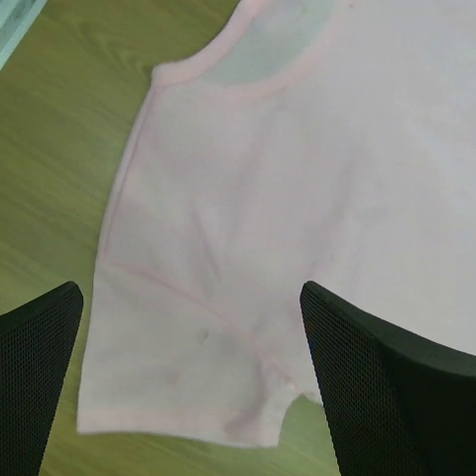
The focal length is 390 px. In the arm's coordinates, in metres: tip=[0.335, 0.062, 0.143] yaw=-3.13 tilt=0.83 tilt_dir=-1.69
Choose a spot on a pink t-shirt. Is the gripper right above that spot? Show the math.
Pink t-shirt: pixel (333, 146)
Where the gripper would land: (170, 258)
Gap right in the image ≈ 0.121 m
Gap up in the image ≈ 0.083 m
Image right, in the arm's axes = (cos(yaw), sin(yaw)) = (cos(-3.13), sin(-3.13)) = (-1.000, -0.012)
Image up, in the arm's axes = (-sin(yaw), cos(yaw)) = (0.012, -1.000)
Move = gap right × image right + gap up × image up = 0.121 × (-1.000, -0.012) + 0.083 × (0.012, -1.000) = (-0.120, -0.084) m
Goal = tip + move = (0.335, 0.062) + (-0.120, -0.084) = (0.215, -0.022) m
Distance to move = √((-0.120)² + (-0.084)²) = 0.146 m
Lined up (within 0.02 m)? 0.146 ≥ 0.02, so no
